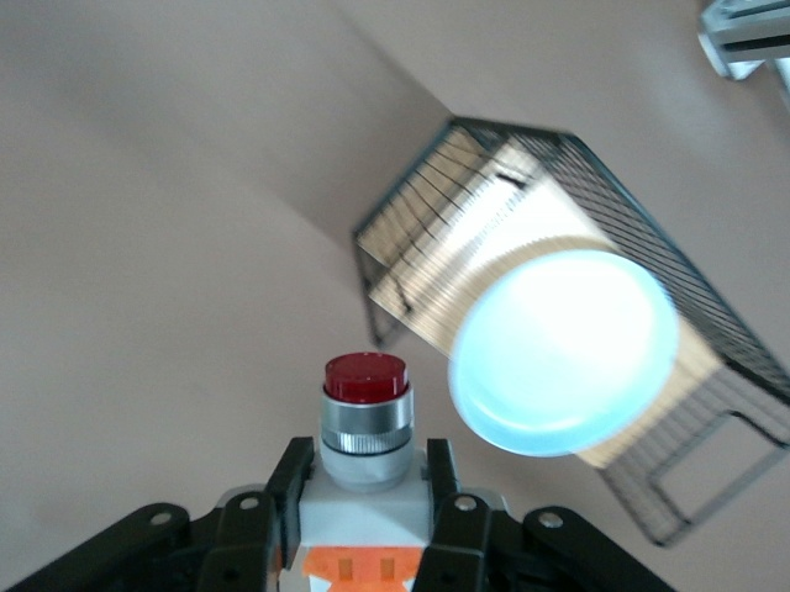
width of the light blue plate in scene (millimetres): 186
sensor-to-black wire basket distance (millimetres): 355
